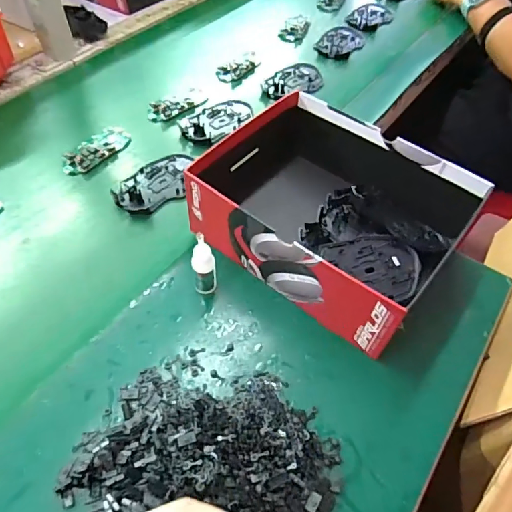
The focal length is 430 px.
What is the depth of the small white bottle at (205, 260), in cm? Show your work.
Endpoints: (198, 232), (208, 294)
Physical size ≈ 5.9 cm
Size in pixels = √((208 − 198)² + (294 − 232)²) = 63 px
Depth = focal length × physical size ÷ size in pixels = 430 × 5.9 ÷ 63 = 40.3 cm
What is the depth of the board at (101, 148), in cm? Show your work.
Endpoints: (63, 171), (126, 131)
Physical size ≈ 9.8 cm
Size in pixels = √((126 − 63)² + (171 − 131)²) = 75 px
Depth = focal length × physical size ÷ size in pixels = 430 × 9.8 ÷ 75 = 56.2 cm
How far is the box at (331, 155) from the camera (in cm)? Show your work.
Endpoints: (204, 153), (417, 299)
Physical size ≈ 27.3 cm
Size in pixels = √((417 − 204)² + (299 − 153)²) = 258 px
Depth = focal length × physical size ÷ size in pixels = 430 × 27.3 ÷ 258 = 45.5 cm
